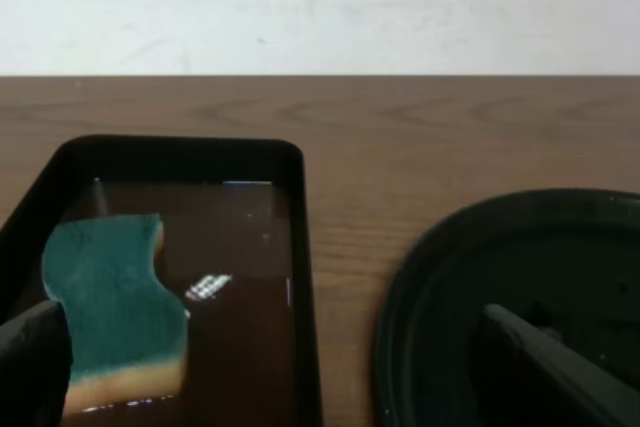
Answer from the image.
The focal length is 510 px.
Depth reading at the sponge in m? Tell me briefly.
It's about 0.262m away.
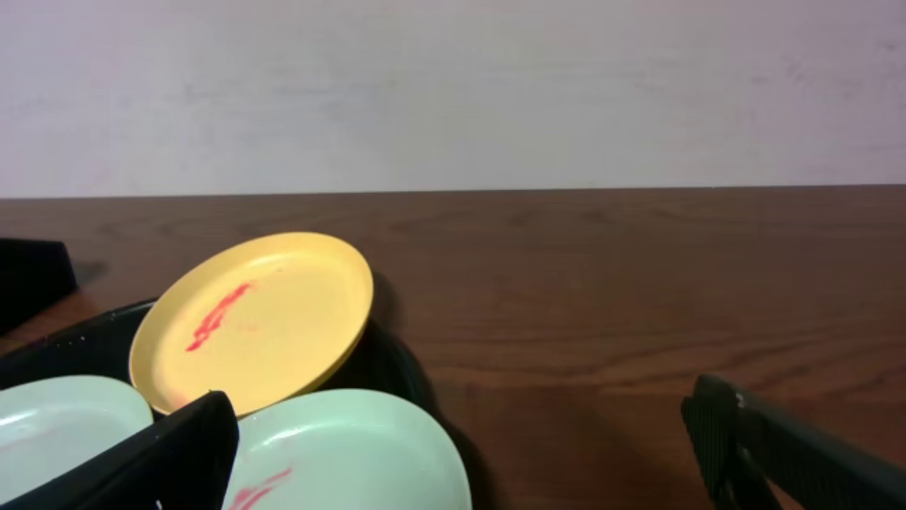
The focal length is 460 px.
Depth reading at the yellow plate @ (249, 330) in m? Tell me briefly.
It's about 0.352m away.
